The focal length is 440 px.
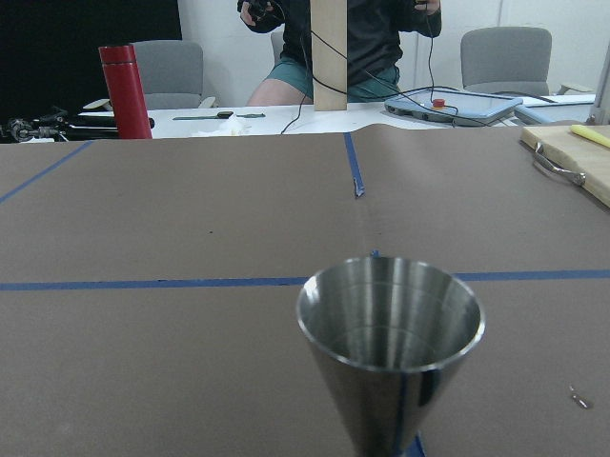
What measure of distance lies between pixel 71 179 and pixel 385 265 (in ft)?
1.745

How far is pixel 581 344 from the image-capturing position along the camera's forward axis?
26.4cm

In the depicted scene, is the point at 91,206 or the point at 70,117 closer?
the point at 91,206

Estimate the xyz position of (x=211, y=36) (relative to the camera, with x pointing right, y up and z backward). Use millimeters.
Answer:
(-496, 1022, -2326)

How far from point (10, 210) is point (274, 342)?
0.373m

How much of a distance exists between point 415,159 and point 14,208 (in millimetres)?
469

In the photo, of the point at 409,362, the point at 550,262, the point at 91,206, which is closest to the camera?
the point at 409,362

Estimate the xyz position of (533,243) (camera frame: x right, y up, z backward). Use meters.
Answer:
(0.190, -0.010, -0.370)

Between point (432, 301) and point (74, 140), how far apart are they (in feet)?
3.072

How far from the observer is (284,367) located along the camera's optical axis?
25.9 centimetres

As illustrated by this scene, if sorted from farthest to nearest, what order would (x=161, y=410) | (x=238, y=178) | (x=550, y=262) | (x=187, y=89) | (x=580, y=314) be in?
(x=187, y=89), (x=238, y=178), (x=550, y=262), (x=580, y=314), (x=161, y=410)

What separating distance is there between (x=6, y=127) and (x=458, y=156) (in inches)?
33.12

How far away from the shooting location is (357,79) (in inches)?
58.40

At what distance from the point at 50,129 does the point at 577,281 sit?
2.989ft

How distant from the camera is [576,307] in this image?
29.5cm

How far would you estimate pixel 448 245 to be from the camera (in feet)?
1.229

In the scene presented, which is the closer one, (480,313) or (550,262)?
(480,313)

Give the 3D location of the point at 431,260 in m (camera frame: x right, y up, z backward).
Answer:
(0.101, -0.024, -0.355)

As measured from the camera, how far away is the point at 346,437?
0.216m

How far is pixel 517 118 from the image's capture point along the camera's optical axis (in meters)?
1.072

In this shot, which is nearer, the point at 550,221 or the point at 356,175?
the point at 550,221

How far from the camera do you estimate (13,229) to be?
1.431 ft

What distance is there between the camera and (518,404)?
22.8 centimetres
